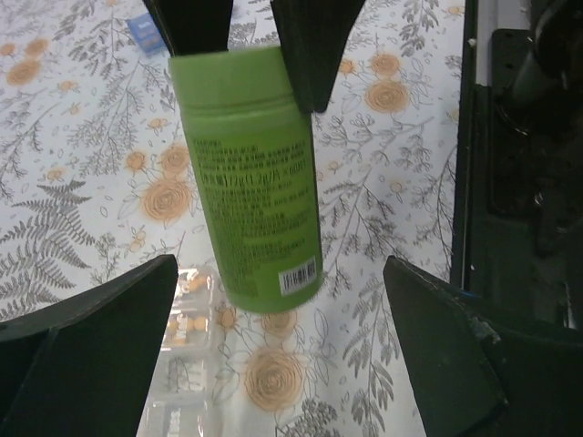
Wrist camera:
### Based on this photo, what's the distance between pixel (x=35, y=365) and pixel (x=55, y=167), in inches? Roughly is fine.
13

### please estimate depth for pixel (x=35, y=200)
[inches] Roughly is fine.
13

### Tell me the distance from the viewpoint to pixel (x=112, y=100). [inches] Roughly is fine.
14

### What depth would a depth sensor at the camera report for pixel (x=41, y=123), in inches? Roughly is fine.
14

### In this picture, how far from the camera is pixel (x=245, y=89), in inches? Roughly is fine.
4

